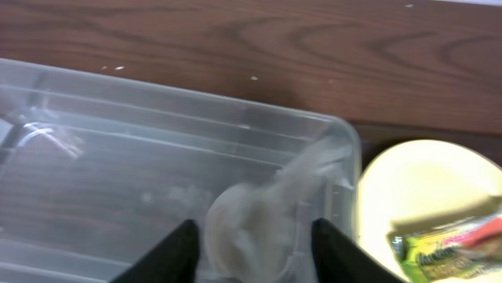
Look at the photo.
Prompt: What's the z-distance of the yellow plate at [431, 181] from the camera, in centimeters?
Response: 26.6 cm or so.

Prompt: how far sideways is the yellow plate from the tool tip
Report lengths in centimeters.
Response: From here, 18.9 cm to the right.

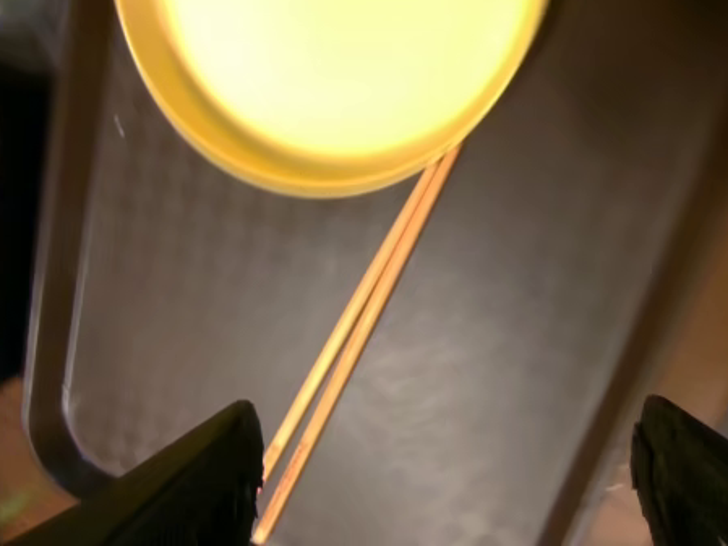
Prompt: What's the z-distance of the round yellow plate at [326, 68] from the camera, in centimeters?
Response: 23.5 cm or so.

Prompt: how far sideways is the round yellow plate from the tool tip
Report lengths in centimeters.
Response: From here, 5.1 cm to the left.

